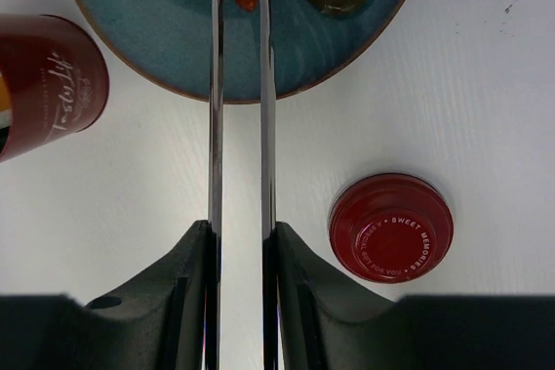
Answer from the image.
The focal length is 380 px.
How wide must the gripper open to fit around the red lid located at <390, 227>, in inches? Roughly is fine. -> 3 in
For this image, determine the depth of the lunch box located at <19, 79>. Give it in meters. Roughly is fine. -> 0.19 m
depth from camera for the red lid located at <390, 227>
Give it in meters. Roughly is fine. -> 0.25 m
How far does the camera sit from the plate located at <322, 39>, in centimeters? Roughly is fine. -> 23 cm
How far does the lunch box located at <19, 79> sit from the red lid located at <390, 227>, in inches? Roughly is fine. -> 9 in
